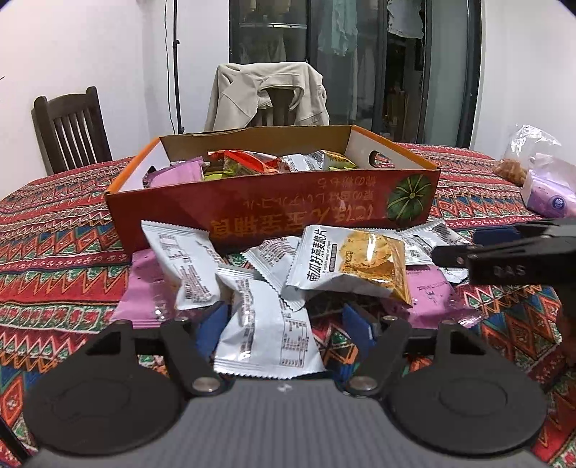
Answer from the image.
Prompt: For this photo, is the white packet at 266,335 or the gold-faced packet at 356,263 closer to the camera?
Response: the white packet

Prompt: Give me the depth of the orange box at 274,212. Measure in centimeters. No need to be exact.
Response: roughly 22 centimeters

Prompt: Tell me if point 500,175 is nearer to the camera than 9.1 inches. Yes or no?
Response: no

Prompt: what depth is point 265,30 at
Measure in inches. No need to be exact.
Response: roughly 66 inches

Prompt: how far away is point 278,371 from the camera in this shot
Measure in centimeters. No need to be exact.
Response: roughly 13 centimeters

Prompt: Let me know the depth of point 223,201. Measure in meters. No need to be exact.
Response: roughly 0.21 meters

